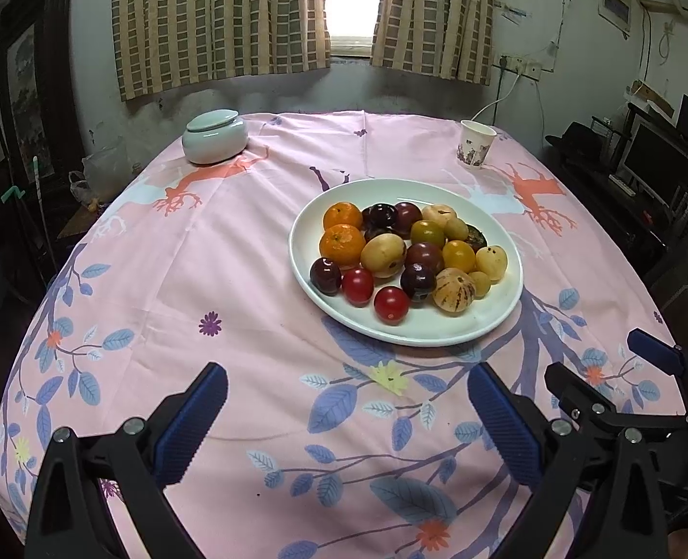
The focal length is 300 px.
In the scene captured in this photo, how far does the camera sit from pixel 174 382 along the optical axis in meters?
0.220

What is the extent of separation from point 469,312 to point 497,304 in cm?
3.2

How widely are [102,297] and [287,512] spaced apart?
308mm

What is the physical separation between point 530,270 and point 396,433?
264 mm

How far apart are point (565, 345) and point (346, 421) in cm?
23.9

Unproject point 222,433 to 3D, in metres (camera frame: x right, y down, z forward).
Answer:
(-0.094, 0.120, 0.194)

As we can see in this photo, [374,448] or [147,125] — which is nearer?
[374,448]

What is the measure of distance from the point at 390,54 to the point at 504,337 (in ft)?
3.422

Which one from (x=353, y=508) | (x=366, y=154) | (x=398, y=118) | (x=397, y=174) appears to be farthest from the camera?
(x=398, y=118)

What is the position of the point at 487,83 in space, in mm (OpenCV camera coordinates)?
(561, -767, 879)

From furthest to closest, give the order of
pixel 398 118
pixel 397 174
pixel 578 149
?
1. pixel 578 149
2. pixel 398 118
3. pixel 397 174

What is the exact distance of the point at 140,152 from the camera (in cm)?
110.2

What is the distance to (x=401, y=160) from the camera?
1.684 feet

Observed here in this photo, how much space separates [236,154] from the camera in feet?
1.763

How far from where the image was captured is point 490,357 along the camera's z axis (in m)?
0.246

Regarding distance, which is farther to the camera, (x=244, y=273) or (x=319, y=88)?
(x=319, y=88)

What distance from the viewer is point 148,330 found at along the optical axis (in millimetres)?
254

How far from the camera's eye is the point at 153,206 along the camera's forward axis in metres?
0.408

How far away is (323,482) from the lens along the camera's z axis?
17.4cm

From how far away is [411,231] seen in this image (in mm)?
318

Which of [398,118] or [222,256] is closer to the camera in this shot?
[222,256]

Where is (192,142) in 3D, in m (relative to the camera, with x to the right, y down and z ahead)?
(-0.289, -0.261, 0.470)

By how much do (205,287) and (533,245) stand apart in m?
0.422
